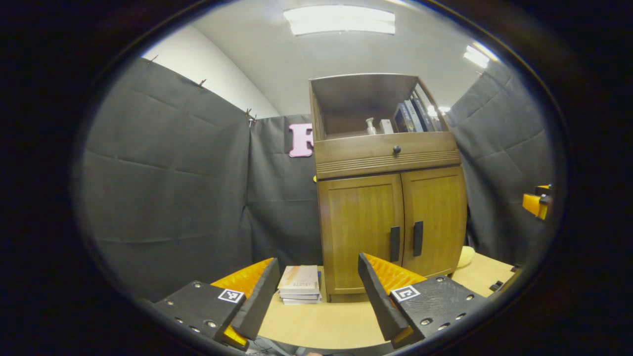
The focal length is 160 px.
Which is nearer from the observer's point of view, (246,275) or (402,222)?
(246,275)

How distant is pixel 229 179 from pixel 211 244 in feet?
1.946

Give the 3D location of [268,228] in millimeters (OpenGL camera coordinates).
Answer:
(-408, -469, -1268)

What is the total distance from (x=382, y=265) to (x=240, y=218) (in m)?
1.263

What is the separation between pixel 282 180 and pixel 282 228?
472 millimetres

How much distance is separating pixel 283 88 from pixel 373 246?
325.8 cm

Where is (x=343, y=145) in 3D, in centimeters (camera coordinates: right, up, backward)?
(11.8, 16.7, -63.3)

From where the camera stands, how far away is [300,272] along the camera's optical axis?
852 millimetres

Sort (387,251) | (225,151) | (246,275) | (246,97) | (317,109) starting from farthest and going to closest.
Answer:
(246,97)
(225,151)
(317,109)
(387,251)
(246,275)

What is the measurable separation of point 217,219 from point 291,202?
62.3 centimetres

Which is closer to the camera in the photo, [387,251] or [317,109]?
[387,251]

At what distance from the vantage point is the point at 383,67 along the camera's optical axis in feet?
6.231

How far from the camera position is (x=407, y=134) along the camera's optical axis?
57.3 centimetres

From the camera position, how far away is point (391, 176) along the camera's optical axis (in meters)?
0.570

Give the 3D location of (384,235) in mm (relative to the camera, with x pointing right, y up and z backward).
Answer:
(269, -244, -546)

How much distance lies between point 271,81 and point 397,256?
10.860 feet

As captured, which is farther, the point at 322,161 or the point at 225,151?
the point at 225,151

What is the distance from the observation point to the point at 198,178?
33.28 inches

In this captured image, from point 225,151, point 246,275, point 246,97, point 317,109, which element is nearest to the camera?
point 246,275

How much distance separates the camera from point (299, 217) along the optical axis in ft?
4.225

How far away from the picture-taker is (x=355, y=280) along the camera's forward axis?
1.790 feet

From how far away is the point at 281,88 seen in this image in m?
2.588

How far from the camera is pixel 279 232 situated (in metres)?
1.265
